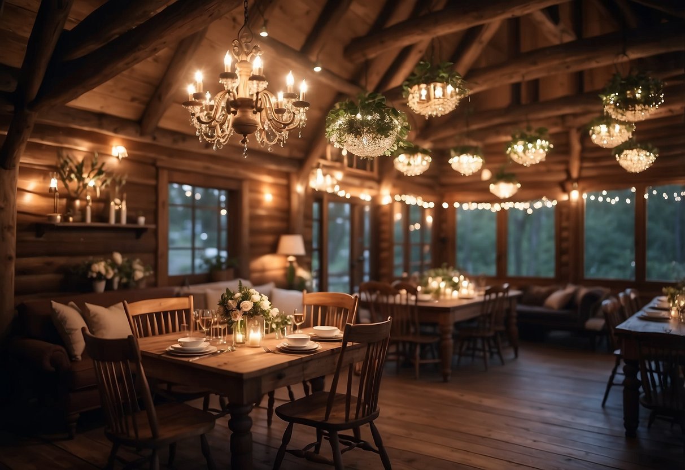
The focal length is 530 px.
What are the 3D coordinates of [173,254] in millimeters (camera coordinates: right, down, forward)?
(-2166, 250, 6762)

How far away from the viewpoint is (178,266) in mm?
6738

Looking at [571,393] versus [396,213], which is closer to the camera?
[571,393]

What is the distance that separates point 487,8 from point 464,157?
1.77 meters

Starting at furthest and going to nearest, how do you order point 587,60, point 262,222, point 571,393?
point 262,222 > point 587,60 > point 571,393

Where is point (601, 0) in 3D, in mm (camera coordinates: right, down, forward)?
(3706, -3354, 7535)

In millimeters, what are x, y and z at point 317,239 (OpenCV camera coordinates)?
(-420, 70, 8711)

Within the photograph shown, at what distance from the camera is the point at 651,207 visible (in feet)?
29.9

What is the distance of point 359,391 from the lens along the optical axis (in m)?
2.94

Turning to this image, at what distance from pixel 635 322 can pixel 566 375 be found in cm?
182

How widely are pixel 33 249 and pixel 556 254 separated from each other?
8609 mm

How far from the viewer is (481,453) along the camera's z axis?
12.3 feet

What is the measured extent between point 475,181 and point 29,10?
8426mm

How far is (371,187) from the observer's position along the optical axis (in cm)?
956

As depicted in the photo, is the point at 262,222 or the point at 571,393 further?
the point at 262,222

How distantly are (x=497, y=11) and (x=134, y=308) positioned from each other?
4716 millimetres

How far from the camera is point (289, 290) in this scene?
7660 millimetres

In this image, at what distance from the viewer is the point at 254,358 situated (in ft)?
9.85

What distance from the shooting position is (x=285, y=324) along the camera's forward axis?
140 inches

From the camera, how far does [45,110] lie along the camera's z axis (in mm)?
4309

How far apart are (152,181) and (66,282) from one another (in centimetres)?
148

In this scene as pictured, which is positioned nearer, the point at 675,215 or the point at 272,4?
the point at 272,4

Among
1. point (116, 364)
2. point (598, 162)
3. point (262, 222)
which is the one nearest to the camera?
point (116, 364)
